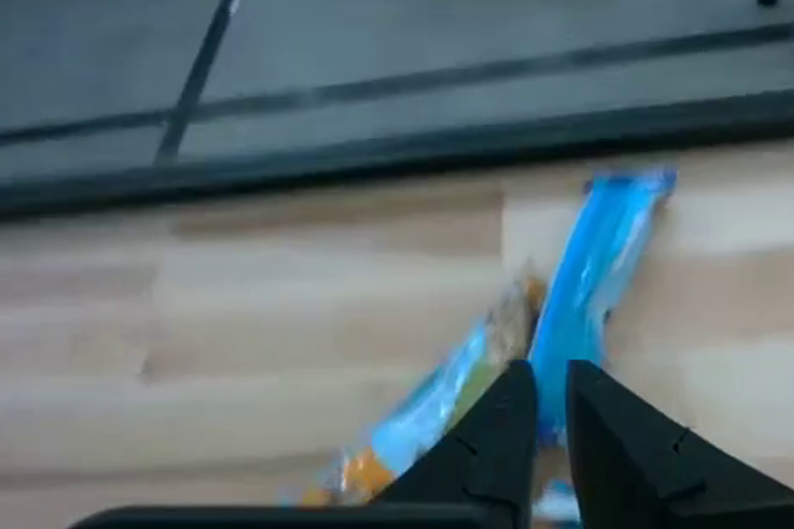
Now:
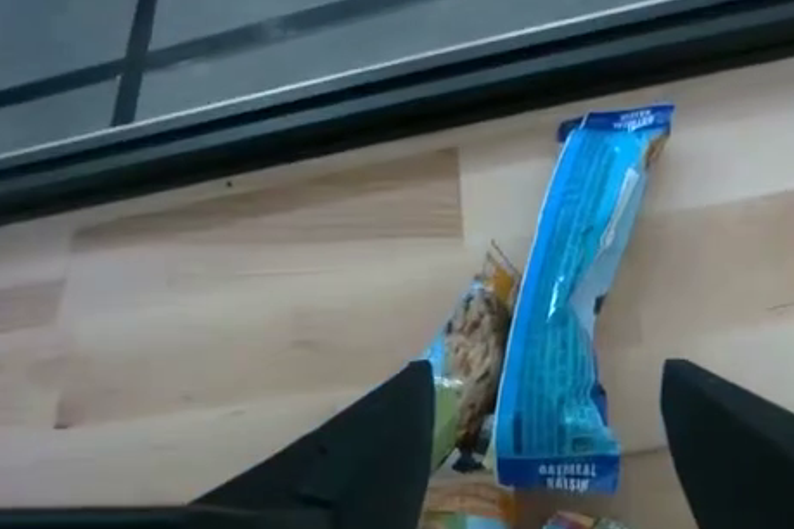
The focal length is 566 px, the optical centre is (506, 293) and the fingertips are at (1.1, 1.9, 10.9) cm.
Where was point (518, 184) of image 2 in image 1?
[544, 218]
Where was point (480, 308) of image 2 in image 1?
[515, 306]
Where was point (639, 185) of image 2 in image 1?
[644, 230]
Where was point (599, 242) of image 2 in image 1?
[610, 269]
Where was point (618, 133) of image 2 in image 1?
[632, 190]
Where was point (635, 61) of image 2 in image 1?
[648, 140]
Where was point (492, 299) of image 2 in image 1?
[525, 301]
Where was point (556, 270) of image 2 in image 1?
[576, 287]
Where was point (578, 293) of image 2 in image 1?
[592, 306]
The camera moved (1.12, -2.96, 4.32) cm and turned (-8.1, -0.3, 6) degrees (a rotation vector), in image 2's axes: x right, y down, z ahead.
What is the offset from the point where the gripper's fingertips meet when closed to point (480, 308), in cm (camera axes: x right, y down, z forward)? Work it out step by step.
Same point in image 1: (515, 306)
Lens distortion: small
Corrected for the turn = (515, 306) rotated by (8.1, 0.3, -6) degrees = (515, 225)
Shift in y = 225 - 308 = -83 px
Pixels from centre = 225 - 293 = -68 px
Depth = (focal length * move down - pixels from centre * move ahead) / shift = (566 * (-2.96) - (-68) * 4.32) / (-83) = (-1675.36 - (-293.76)) / (-83) = -1381.6 / (-83) = 16.6 cm
Right of the camera = (x - centre x) * depth / focal length = (480 - 506) * 16.6 / 566 = -0.8 cm
Down from the camera = (y - centre y) * depth / focal length = (308 - 293) * 16.6 / 566 = 0.4 cm
Offset = (right, down, depth) - fingertips = (-0.8, 0.4, 16.6) - (1.1, 1.9, 10.9) = (-1.9, -1.5, 5.7) cm
Is that point where the fingertips would close? no
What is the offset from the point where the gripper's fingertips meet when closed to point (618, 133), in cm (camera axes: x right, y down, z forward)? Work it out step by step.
Same point in image 1: (632, 190)
Lens distortion: small
Corrected for the turn = (632, 190) rotated by (8.1, 0.3, -6) degrees = (624, 91)
Shift in y = 91 - 133 = -42 px
Pixels from centre = 91 - 293 = -202 px
Depth = (focal length * move down - pixels from centre * move ahead) / shift = (566 * (-2.96) - (-202) * 4.32) / (-42) = (-1675.36 - (-872.64)) / (-42) = -802.72 / (-42) = 19.1 cm
Right of the camera = (x - centre x) * depth / focal length = (618 - 506) * 19.1 / 566 = 3.8 cm
Down from the camera = (y - centre y) * depth / focal length = (133 - 293) * 19.1 / 566 = -5.4 cm
Offset = (right, down, depth) - fingertips = (3.8, -5.4, 19.1) - (1.1, 1.9, 10.9) = (2.7, -7.3, 8.2) cm
Is that point where the fingertips would close? no
